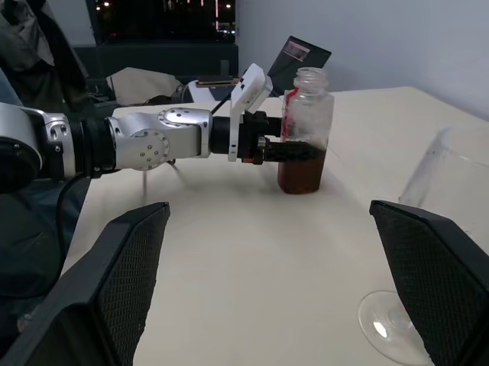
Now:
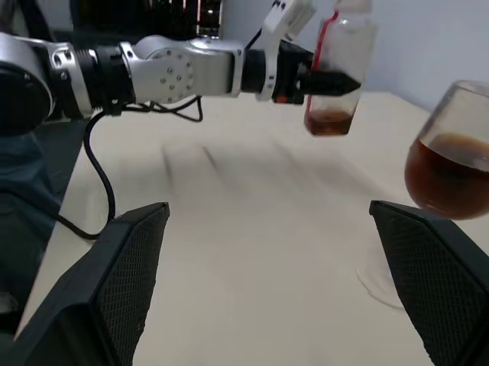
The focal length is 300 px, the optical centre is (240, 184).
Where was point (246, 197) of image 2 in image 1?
[251, 235]
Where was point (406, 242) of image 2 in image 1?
on the gripper
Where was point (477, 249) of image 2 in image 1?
on the gripper
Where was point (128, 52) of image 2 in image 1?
moved
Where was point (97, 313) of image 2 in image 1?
on the gripper
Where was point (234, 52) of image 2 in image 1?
moved
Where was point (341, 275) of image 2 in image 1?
[349, 325]
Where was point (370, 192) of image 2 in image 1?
hidden
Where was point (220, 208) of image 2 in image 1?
[224, 250]
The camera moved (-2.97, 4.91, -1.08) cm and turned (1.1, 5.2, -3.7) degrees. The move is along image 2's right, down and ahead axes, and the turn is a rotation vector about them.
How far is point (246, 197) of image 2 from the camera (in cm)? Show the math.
In image 1: (251, 235)
Lens distortion: small
Corrected for the turn = (251, 235) rotated by (-1.1, -5.2, 3.7) degrees = (220, 241)
Shift in y = 241 - 197 = 44 px
Pixels from centre = 241 - 184 = 57 px
Depth = (focal length * move down - pixels from centre * move ahead) / shift = (300 * 4.91 - 57 * (-1.08)) / 44 = (1473 - (-61.56)) / 44 = 1534.56 / 44 = 34.9 cm
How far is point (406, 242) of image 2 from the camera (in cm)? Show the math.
In image 1: it moves with the camera, so can't triangulate
Depth by eye: about 8.3 cm
